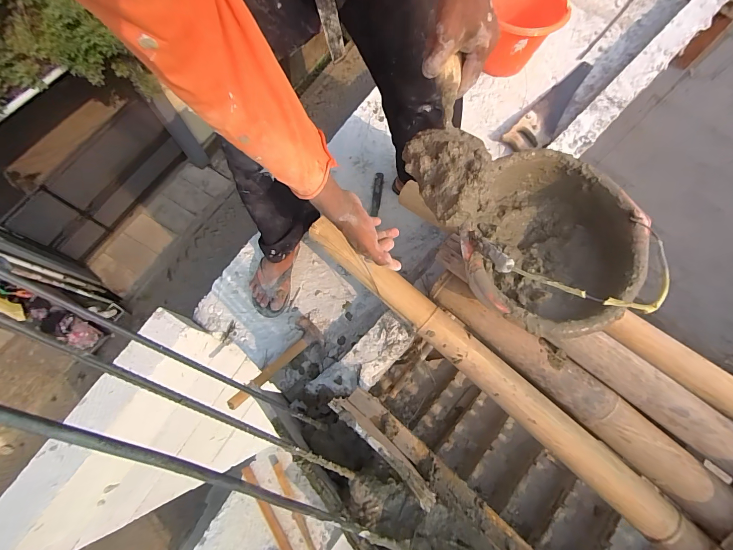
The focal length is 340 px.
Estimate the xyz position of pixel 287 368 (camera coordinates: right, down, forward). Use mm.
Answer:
(-196, 234, 839)

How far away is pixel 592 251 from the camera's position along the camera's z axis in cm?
55.3

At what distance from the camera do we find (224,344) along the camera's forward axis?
0.947 metres

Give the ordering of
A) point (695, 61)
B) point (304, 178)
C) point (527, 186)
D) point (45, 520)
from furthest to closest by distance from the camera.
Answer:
point (695, 61) → point (45, 520) → point (527, 186) → point (304, 178)

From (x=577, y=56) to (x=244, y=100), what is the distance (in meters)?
1.421

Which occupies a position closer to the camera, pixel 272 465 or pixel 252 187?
pixel 252 187

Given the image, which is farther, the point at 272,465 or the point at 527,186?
the point at 272,465

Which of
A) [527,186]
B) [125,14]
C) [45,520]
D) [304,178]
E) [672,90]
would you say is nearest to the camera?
[125,14]

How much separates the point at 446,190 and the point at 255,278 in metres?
0.656

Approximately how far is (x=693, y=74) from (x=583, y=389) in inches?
85.54

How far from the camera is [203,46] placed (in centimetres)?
26.6

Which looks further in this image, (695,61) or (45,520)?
(695,61)

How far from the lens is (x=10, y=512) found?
661mm

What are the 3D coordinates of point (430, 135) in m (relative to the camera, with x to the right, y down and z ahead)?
(0.080, -0.175, 0.421)

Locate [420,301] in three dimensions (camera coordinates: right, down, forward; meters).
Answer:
(0.117, 0.059, 0.734)

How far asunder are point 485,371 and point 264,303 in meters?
0.561

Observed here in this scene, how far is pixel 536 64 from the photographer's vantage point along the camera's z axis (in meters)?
1.189

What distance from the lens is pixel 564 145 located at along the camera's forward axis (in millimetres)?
997

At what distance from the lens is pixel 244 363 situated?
3.677ft

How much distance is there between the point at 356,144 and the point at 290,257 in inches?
17.42

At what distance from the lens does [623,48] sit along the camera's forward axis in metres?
1.220

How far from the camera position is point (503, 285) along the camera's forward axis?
55.2 cm

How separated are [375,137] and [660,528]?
1119 mm
